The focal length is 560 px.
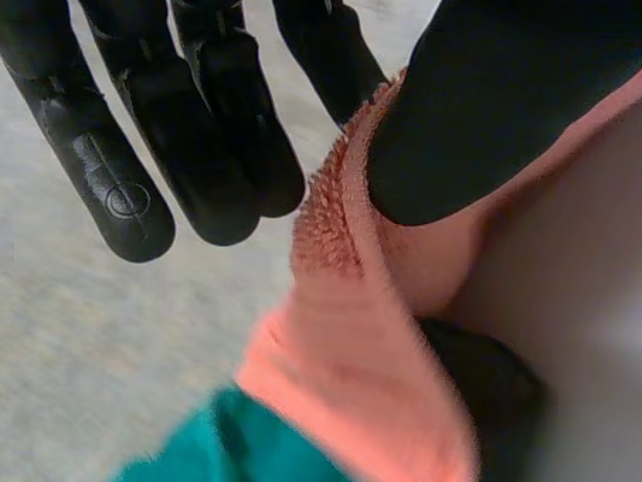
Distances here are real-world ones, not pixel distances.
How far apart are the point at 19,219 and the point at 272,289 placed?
0.921 ft

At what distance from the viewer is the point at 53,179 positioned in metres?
0.564

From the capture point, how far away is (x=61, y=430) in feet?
1.833

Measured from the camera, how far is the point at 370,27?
696 mm

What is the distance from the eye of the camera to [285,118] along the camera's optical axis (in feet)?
2.152

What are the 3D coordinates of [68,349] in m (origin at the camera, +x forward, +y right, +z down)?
(0.564, -0.264, 0.114)

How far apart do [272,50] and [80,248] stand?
314 mm

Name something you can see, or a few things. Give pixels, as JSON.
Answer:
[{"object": "orange towel", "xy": [357, 333]}]

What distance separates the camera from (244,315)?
2.066ft

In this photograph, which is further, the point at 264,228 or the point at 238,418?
the point at 264,228

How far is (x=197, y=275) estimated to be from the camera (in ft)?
2.012

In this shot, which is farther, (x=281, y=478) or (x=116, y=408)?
(x=116, y=408)

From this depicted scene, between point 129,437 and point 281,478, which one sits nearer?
point 281,478

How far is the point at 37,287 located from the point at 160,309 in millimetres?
128

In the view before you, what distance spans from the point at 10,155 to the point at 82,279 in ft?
0.482

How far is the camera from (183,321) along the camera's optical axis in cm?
60.6

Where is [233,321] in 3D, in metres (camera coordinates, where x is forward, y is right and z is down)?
(0.625, -0.100, 0.091)

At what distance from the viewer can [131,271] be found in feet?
1.930
